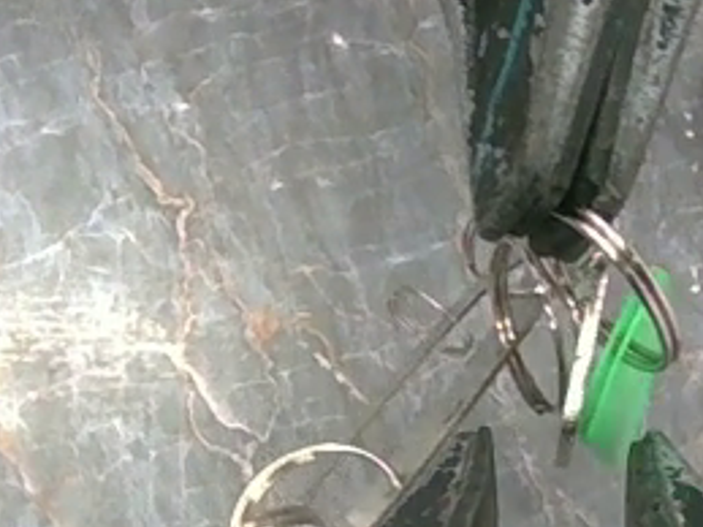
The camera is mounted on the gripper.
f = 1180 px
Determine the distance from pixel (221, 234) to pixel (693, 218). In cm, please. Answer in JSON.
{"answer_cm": 16.6}
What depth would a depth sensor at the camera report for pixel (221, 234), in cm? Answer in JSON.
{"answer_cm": 38.6}
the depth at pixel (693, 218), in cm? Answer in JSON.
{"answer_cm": 41.4}
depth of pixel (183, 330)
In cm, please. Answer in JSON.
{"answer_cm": 37.5}
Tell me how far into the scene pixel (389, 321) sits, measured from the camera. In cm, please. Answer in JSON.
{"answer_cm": 38.5}
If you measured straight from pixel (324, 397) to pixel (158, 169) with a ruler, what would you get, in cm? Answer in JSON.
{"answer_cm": 9.0}
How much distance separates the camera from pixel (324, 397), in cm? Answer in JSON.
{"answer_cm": 37.4}
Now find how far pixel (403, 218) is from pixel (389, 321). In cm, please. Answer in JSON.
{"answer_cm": 3.6}
